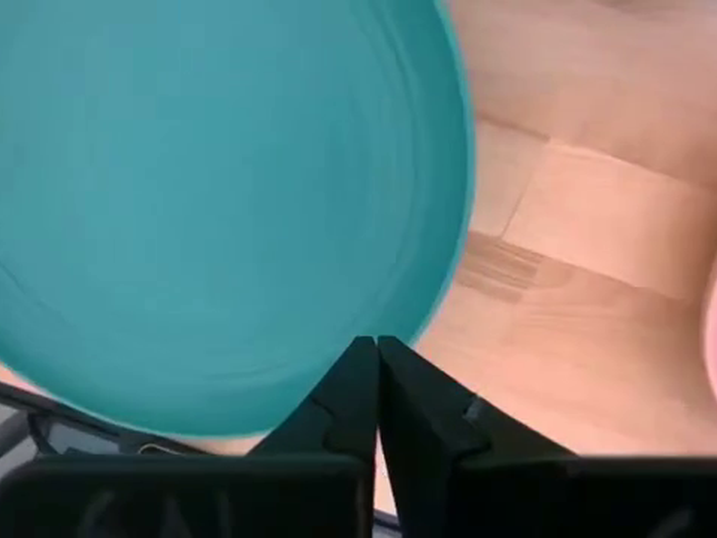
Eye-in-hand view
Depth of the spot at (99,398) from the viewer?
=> 24.5 cm, roughly.
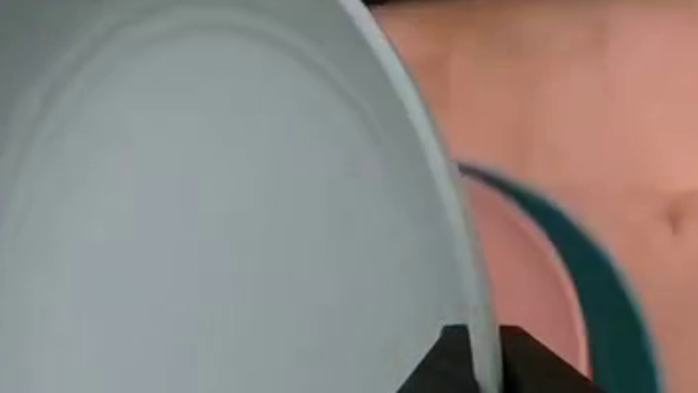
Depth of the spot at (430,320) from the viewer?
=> 11.7 cm, roughly.
